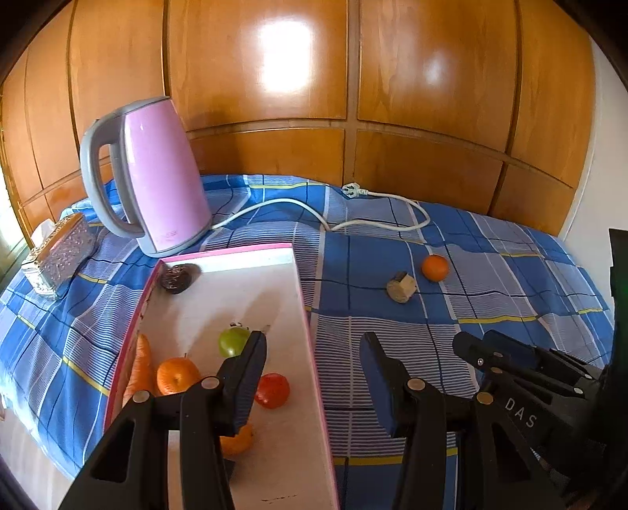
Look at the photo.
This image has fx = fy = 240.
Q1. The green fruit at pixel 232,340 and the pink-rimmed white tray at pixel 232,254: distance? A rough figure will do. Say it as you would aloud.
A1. Thirteen centimetres.

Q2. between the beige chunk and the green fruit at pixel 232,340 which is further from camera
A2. The beige chunk.

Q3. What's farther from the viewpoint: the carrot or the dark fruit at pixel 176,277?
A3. The dark fruit.

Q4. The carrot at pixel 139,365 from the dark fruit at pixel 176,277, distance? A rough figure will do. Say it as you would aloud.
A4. Twelve centimetres.

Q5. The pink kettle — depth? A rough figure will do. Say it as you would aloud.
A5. Twenty-five centimetres.

